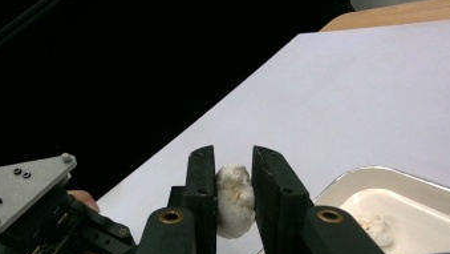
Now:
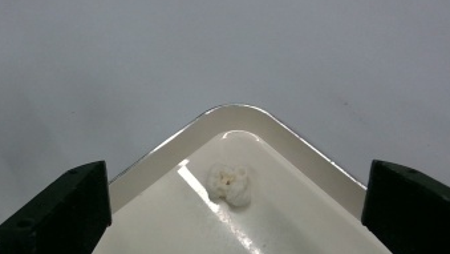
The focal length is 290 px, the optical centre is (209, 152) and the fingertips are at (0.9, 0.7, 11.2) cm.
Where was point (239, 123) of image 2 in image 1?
[368, 183]
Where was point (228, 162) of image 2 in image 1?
[364, 213]
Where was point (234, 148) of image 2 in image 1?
[368, 202]
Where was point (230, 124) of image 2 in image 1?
[360, 186]
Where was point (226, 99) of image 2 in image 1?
[352, 167]
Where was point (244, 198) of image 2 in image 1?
[385, 239]
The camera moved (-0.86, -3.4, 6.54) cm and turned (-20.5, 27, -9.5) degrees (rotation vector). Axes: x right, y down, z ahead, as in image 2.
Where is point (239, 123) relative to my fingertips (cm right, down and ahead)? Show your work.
Same point in image 1: (368, 183)
Lens distortion: small
With the camera's turn undone = (368, 183) rotated by (20.5, -27, 9.5) degrees = (220, 91)
Disparity in y = 91 - 123 = -32 px
Pixels from centre = 91 - 152 = -61 px
Depth = (focal length * move down - pixels from centre * move ahead) / disparity = (290 * (-3.4) - (-61) * 6.54) / (-32) = (-986 - (-398.94)) / (-32) = -587.06 / (-32) = 18.3 cm
Right of the camera = (x - centre x) * depth / focal length = (239 - 209) * 18.3 / 290 = 1.9 cm
Down from the camera = (y - centre y) * depth / focal length = (123 - 152) * 18.3 / 290 = -1.8 cm
Offset = (right, down, depth) - fingertips = (1.9, -1.8, 18.3) - (0.9, 0.7, 11.2) = (1.0, -2.5, 7.1) cm
Between the fingers? no
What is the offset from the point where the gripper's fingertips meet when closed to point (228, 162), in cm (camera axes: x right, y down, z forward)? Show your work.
Same point in image 1: (364, 213)
Lens distortion: small
With the camera's turn undone = (364, 213) rotated by (20.5, -27, 9.5) degrees = (211, 117)
Disparity in y = 117 - 162 = -45 px
Pixels from centre = 117 - 152 = -35 px
Depth = (focal length * move down - pixels from centre * move ahead) / disparity = (290 * (-3.4) - (-35) * 6.54) / (-45) = (-986 - (-228.9)) / (-45) = -757.1 / (-45) = 16.8 cm
Right of the camera = (x - centre x) * depth / focal length = (228 - 209) * 16.8 / 290 = 1.1 cm
Down from the camera = (y - centre y) * depth / focal length = (162 - 152) * 16.8 / 290 = 0.6 cm
Offset = (right, down, depth) - fingertips = (1.1, 0.6, 16.8) - (0.9, 0.7, 11.2) = (0.2, -0.1, 5.6) cm
Between the fingers? no
